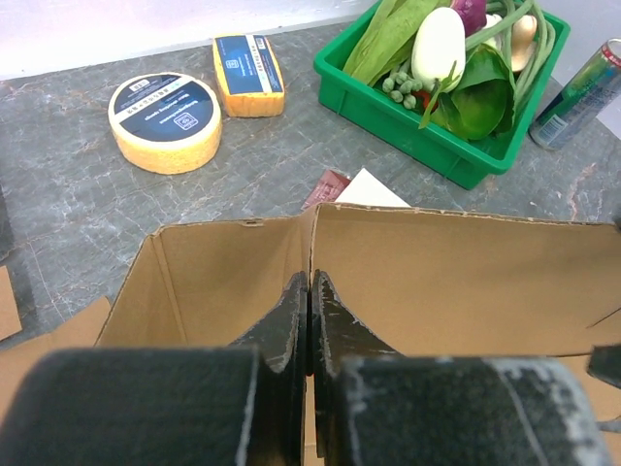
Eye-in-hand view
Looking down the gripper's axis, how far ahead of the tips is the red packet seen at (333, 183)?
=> Looks like 22.7 centimetres.
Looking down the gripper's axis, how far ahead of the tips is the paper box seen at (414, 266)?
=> Looks like 4.2 centimetres.
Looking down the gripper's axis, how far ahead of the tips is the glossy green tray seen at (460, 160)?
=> Looks like 24.7 centimetres.
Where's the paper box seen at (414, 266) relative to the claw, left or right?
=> Right, judging by the image.
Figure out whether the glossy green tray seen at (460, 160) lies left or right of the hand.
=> Right, judging by the image.
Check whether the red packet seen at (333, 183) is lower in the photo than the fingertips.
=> No.
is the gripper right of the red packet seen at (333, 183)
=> no
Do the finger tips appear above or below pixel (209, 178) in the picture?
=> In the picture, the finger tips are below pixel (209, 178).
